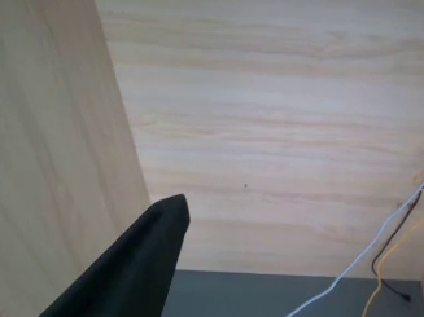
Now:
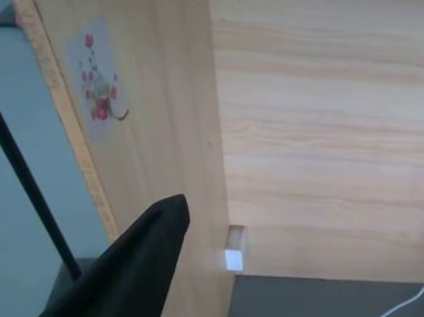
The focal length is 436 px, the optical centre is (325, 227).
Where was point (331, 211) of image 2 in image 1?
[252, 204]
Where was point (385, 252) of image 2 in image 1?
[315, 247]
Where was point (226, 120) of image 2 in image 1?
[132, 112]
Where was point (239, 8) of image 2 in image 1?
[123, 0]
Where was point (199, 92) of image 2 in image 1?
[74, 80]
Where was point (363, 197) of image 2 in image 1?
[282, 190]
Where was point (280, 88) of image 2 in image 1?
[179, 80]
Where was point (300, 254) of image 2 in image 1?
[230, 247]
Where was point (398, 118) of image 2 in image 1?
[301, 109]
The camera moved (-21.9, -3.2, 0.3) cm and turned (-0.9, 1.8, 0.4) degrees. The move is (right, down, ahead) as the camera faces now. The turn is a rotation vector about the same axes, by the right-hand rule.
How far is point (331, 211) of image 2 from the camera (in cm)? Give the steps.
Same point in image 1: (252, 204)
Lens distortion: small
With the camera's turn undone = (252, 204) rotated by (0.9, -1.8, -0.4) degrees = (238, 198)
Disparity in x = 238 - 331 = -93 px
Pixels from centre = 238 - 325 = -87 px
Depth = (focal length · move right - pixels from centre · move ahead) / disparity = (436 · (-21.9) - (-87) · 0.3) / (-93) = (-9548.4 - (-26.1)) / (-93) = -9522.3 / (-93) = 102.4 cm
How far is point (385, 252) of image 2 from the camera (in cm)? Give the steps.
Same point in image 1: (315, 247)
Lens distortion: small
With the camera's turn undone = (315, 247) rotated by (0.9, -1.8, -0.4) degrees = (301, 240)
Disparity in x = 301 - 385 = -84 px
Pixels from centre = 301 - 325 = -24 px
Depth = (focal length · move right - pixels from centre · move ahead) / disparity = (436 · (-21.9) - (-24) · 0.3) / (-84) = (-9548.4 - (-7.2)) / (-84) = -9541.2 / (-84) = 113.6 cm
